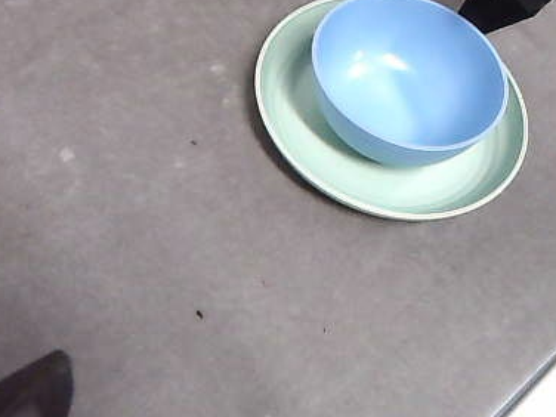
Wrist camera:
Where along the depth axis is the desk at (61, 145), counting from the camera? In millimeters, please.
440

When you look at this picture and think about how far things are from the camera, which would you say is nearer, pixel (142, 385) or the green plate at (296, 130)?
pixel (142, 385)

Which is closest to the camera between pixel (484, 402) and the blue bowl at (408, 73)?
pixel (484, 402)

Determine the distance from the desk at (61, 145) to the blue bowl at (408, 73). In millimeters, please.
257

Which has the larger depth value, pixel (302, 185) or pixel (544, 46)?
pixel (544, 46)

